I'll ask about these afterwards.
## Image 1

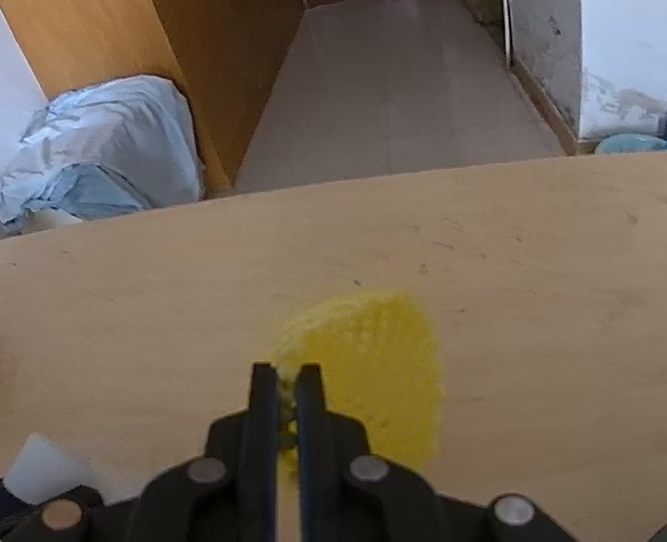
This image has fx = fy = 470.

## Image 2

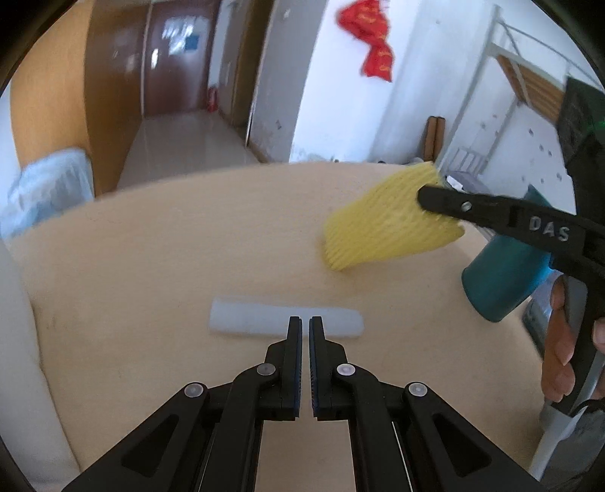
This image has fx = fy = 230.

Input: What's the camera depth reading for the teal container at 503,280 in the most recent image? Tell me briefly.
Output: Estimated at 17 centimeters.
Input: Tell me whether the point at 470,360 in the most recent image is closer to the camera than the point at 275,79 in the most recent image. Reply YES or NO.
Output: YES
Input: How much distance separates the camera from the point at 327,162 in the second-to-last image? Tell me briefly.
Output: It's 173 centimeters away.
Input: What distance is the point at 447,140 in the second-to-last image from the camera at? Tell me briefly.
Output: Depth: 167 centimeters.
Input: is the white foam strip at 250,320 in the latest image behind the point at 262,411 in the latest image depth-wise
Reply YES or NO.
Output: YES
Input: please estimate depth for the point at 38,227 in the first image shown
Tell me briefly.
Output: I'd estimate 121 centimeters.
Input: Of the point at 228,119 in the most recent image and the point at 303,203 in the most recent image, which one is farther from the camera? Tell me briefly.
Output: The point at 228,119 in the most recent image is more distant.
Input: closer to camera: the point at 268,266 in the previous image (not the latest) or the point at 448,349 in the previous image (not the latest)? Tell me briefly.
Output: The point at 448,349 in the previous image (not the latest), by the look of it.
